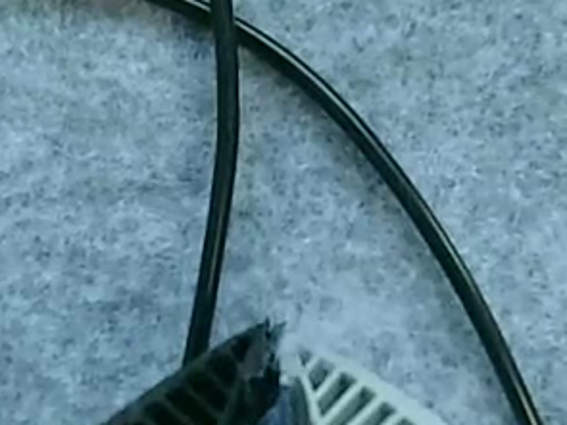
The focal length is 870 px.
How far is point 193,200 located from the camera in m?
0.134

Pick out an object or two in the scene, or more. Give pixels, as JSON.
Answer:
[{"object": "cord", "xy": [225, 118]}]

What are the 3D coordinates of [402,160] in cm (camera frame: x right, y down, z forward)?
(1.8, -0.8, 13.2)

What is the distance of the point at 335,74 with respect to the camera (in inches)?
5.27

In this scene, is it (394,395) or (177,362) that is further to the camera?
(177,362)

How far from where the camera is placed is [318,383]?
11.7 cm

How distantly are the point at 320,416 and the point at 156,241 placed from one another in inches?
1.60

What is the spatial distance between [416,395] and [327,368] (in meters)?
0.019

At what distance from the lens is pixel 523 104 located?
5.18 inches

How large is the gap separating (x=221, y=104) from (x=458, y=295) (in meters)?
0.045

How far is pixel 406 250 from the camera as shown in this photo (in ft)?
0.429

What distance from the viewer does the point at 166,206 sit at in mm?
134

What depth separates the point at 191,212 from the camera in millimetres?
134

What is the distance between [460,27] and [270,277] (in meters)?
0.048

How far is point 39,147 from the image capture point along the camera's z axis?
0.136m

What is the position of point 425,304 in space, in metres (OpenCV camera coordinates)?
(0.022, 0.014, 0.130)

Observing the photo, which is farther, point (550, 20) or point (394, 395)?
point (550, 20)

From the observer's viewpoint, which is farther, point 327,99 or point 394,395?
point 327,99
